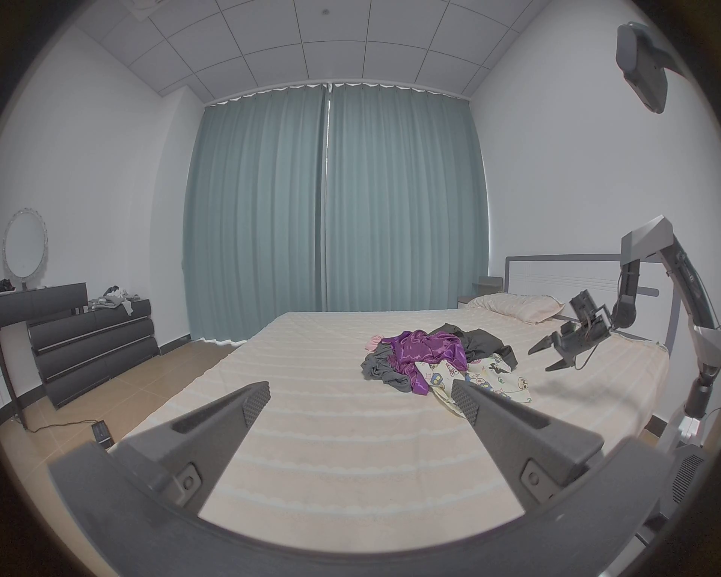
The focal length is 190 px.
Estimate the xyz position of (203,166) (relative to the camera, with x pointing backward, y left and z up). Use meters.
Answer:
(-1.570, 1.735, 1.358)

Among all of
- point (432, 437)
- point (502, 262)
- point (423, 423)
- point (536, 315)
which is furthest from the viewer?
point (502, 262)

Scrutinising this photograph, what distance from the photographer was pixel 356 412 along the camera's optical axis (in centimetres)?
41.5

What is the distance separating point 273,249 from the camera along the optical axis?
1.744m

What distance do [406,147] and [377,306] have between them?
1642mm

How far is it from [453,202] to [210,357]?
9.160 feet

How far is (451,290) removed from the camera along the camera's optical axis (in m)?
1.906

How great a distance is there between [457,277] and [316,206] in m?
1.578

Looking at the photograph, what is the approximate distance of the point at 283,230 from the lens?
1.725 meters

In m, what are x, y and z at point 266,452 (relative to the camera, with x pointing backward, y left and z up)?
(-0.276, 0.176, -0.307)

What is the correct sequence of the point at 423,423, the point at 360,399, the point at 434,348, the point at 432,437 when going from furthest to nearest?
1. the point at 434,348
2. the point at 360,399
3. the point at 423,423
4. the point at 432,437

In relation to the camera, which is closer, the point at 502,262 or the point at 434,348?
the point at 434,348

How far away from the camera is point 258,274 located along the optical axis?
1.767 m

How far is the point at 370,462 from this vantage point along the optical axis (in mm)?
270

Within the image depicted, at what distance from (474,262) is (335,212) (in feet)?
5.008

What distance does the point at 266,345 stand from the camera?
814mm

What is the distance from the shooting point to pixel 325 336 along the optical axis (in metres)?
0.951

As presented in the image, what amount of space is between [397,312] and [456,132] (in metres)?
2.102

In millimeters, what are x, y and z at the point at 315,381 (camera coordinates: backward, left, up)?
(-547, 134, -282)

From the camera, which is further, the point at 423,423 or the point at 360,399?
the point at 360,399

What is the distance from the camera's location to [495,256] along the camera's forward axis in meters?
1.759

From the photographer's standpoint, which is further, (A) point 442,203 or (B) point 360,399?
(A) point 442,203

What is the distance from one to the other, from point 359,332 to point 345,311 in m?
0.816
